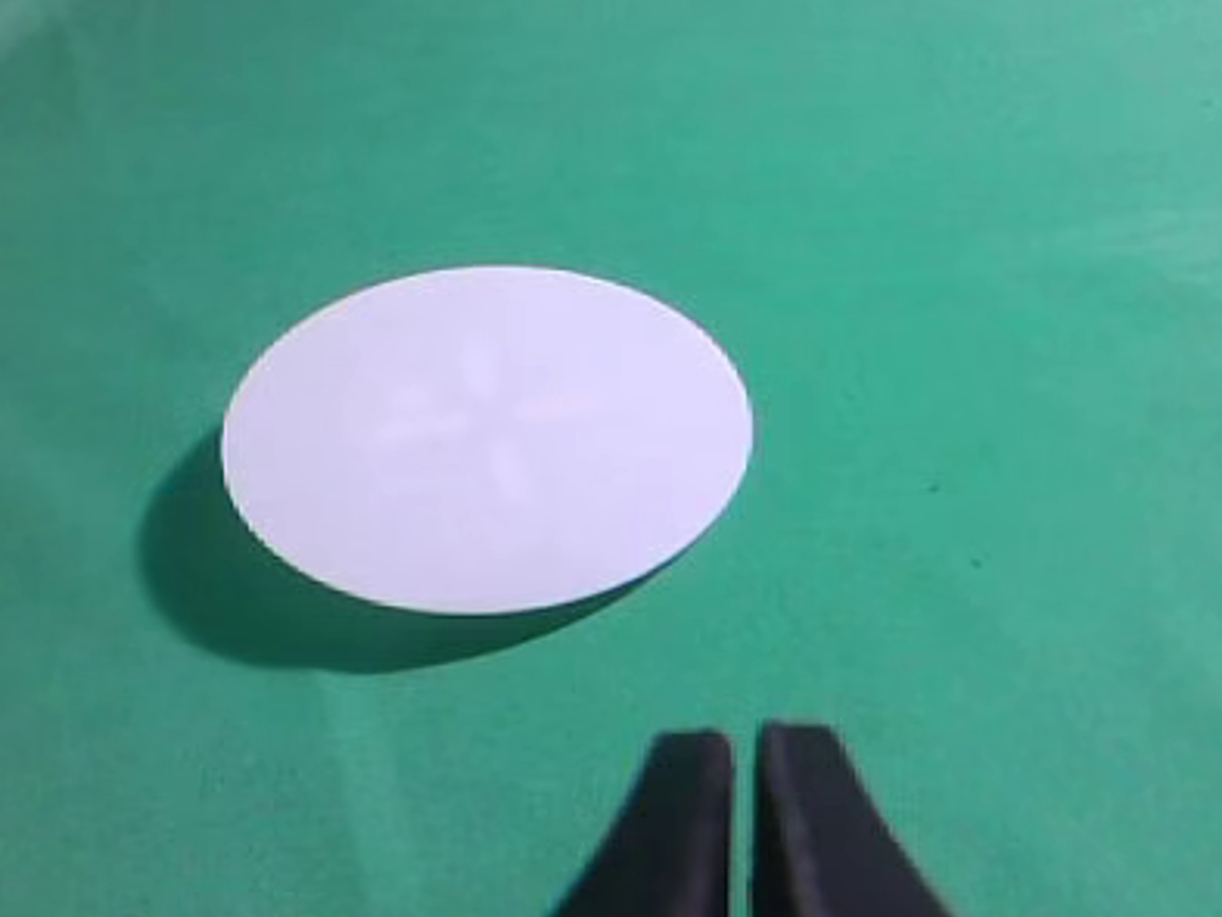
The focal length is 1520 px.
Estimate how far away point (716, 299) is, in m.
0.389
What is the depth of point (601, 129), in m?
0.465
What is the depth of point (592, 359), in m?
0.363
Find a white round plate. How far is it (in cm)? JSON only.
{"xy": [489, 439], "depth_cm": 34.2}
